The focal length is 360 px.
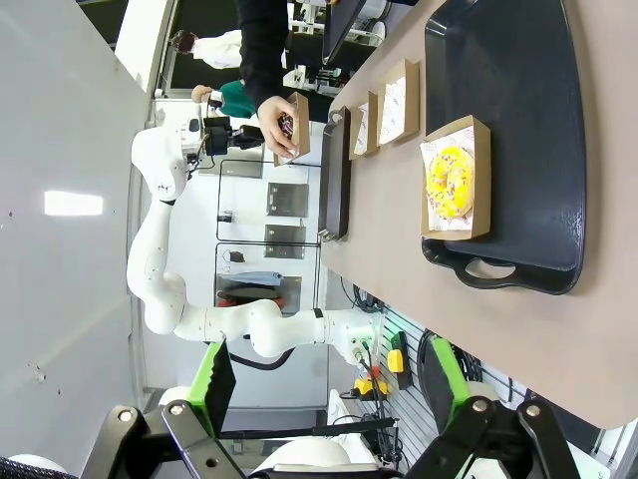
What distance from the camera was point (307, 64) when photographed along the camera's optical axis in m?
2.361

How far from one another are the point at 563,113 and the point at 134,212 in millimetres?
4230

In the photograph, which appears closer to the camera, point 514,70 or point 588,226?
point 588,226

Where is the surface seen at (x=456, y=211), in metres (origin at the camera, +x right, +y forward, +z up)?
(0.169, 0.425, 0.044)

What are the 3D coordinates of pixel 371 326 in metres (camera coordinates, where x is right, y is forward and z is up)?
(0.162, 1.105, -0.249)

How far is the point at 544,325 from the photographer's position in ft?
0.999

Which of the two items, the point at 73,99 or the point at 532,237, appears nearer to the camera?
the point at 532,237

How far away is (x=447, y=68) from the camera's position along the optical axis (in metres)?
0.480

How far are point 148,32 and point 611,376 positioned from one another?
4692 mm

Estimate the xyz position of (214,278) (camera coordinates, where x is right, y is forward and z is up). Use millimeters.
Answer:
(-1276, 4277, -390)

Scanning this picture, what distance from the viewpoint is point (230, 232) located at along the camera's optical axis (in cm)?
431.9

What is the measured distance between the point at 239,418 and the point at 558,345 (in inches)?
189.01

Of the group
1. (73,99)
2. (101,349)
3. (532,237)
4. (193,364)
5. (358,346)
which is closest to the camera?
(532,237)

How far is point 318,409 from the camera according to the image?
15.142ft

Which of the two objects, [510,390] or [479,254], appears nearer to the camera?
[479,254]

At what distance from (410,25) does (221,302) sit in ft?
13.411

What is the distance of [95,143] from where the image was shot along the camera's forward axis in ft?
8.579

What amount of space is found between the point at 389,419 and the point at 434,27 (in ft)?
2.646

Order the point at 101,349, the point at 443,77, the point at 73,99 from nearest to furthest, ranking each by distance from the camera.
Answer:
the point at 443,77 → the point at 73,99 → the point at 101,349

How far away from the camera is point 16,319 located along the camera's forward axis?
1.569m

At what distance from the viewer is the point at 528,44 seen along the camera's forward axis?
1.006 ft

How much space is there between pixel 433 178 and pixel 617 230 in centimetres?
27.0

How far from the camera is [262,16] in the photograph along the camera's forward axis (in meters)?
0.678
